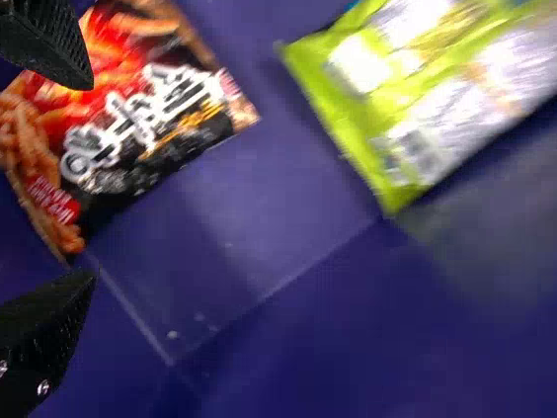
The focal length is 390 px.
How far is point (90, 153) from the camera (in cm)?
33.0
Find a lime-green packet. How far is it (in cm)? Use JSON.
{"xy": [441, 57], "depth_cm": 28.2}
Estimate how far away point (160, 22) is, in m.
0.326
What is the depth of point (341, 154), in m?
0.353
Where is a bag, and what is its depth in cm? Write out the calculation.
Position in the image: (79, 155)
Edge pixels: (9, 179), (198, 38)
Size in the image = sqrt((198 - 9)^2 + (179 - 38)^2) = 236 px
Real size ≈ 20.9 cm
Distance = focal length * real size / size in the image = 390 * 20.9 / 236 = 34.5 cm
